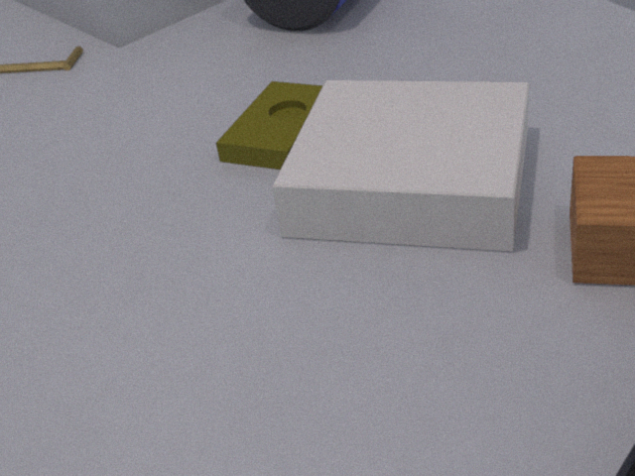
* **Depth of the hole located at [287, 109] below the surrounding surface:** 0.004 metres
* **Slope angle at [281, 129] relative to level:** 0 deg
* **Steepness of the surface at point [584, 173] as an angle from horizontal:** 0 deg
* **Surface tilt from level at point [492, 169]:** 0 deg
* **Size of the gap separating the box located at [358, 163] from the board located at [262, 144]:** 0.004 metres
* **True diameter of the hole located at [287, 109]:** 0.019 metres
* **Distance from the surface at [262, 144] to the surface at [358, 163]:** 0.069 metres
